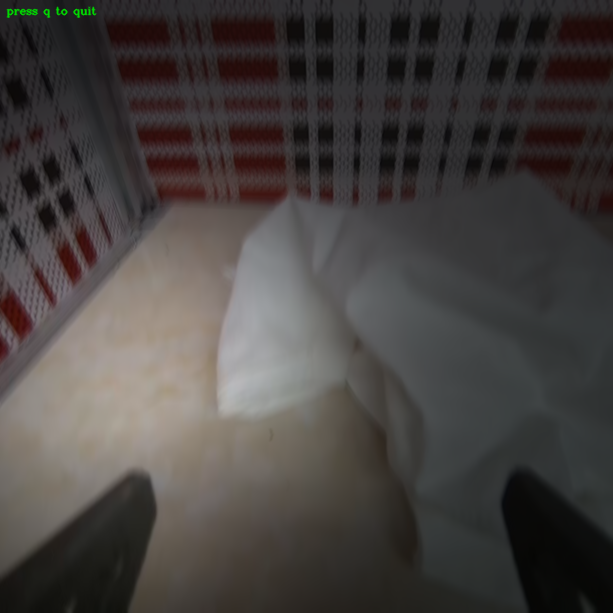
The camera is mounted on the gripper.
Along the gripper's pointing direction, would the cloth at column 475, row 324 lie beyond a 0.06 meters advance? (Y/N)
Y

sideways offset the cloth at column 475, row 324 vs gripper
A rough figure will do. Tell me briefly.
Looks like 0.07 meters right.

